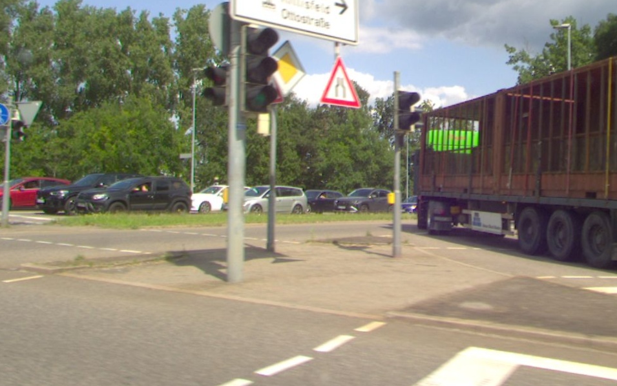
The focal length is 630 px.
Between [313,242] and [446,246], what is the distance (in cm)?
342

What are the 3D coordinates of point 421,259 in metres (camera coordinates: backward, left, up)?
(-12.13, -2.19, -1.23)

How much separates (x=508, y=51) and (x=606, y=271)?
25593 mm

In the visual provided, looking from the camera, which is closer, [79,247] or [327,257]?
[327,257]

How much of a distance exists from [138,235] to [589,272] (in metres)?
11.0

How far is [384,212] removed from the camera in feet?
114

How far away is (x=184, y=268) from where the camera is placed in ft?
34.4

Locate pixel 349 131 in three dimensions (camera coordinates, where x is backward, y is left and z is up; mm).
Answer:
(-79370, -5281, 7347)

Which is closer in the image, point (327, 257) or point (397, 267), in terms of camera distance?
point (397, 267)

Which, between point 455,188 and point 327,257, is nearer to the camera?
point 327,257

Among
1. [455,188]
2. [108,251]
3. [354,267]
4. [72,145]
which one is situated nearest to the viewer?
[354,267]

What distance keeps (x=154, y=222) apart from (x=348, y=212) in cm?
1423

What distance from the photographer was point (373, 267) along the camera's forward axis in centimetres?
1081

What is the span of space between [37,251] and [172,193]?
13.6 meters

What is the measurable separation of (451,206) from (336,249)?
6.29m

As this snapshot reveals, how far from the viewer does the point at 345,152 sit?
79.0m

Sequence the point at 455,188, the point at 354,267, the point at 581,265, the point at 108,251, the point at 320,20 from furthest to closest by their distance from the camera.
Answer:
the point at 455,188
the point at 108,251
the point at 581,265
the point at 354,267
the point at 320,20

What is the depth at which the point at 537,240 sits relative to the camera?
45.0 ft

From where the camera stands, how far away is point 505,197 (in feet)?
48.7

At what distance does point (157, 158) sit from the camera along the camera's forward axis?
7451cm

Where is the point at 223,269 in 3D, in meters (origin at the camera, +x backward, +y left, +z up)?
(-10.31, 1.27, -1.13)

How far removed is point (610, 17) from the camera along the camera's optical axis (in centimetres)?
2617

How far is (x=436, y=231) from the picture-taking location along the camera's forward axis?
19.5 m
